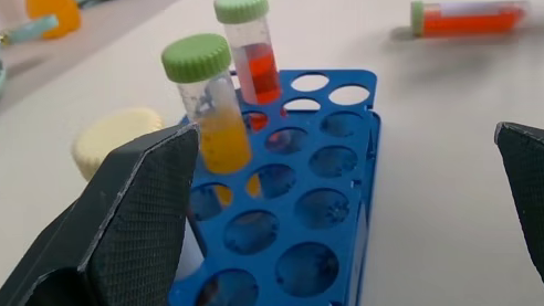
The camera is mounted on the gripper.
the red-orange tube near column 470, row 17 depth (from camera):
0.426 m
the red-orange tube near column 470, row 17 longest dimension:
0.107 m
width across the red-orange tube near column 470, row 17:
0.033 m
